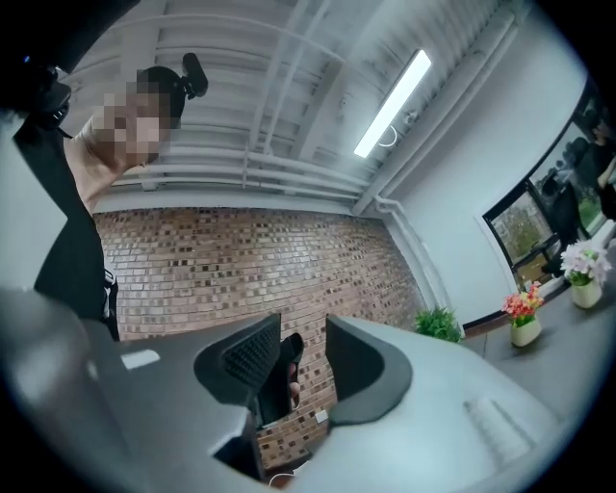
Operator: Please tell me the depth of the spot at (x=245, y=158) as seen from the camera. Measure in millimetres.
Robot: 1189 millimetres.
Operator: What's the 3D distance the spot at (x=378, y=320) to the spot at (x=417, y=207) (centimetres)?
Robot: roughly 193.2 centimetres
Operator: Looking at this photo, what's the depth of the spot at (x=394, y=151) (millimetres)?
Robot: About 1770 millimetres.
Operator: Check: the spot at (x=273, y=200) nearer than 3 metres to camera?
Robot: Yes.
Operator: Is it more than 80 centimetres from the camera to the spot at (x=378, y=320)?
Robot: Yes.
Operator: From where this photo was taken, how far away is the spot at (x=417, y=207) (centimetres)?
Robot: I'd say 209.5 centimetres.
